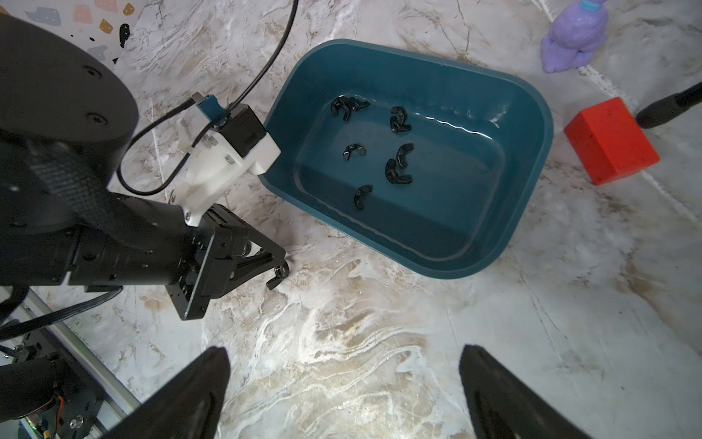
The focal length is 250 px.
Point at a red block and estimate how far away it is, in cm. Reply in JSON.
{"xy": [608, 139], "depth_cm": 19.7}
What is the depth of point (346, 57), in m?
0.26
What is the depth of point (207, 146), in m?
0.18
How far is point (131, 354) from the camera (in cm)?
32.9
